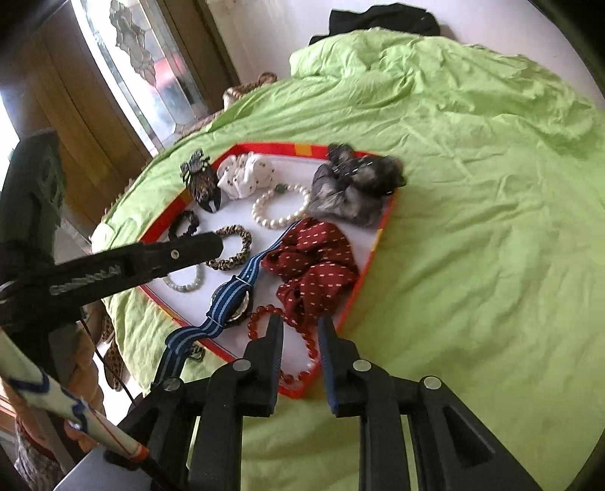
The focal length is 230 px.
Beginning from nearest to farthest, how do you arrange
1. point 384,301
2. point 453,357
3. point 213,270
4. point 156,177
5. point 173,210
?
1. point 453,357
2. point 384,301
3. point 213,270
4. point 173,210
5. point 156,177

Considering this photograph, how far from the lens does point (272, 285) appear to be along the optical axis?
8.07 inches

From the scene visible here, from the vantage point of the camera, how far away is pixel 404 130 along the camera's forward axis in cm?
32.3

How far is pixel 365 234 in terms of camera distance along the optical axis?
0.699ft

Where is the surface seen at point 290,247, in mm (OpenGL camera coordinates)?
(-7, 11, -196)

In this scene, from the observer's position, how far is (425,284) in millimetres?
177

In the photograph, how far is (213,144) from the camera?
40.7 cm

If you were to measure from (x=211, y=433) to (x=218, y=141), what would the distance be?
49.0 cm

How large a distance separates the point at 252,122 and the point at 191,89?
70.5 cm

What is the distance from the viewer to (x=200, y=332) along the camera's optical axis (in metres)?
0.17

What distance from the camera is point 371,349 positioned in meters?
0.16

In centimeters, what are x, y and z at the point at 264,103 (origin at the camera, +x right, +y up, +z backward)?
(-8.5, 39.9, -48.9)

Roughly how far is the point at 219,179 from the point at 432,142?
0.32m

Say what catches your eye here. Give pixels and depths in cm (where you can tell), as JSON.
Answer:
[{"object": "maroon dotted scrunchie", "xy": [313, 264], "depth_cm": 18.9}, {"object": "red bead bracelet", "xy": [298, 340]}, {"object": "blue striped watch", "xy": [230, 298], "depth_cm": 19.0}, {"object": "dark garment", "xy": [382, 16]}]

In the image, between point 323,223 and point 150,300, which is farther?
point 150,300

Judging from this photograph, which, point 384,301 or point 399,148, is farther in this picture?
point 399,148

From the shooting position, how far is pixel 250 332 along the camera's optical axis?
18.2 cm

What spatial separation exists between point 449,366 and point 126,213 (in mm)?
562
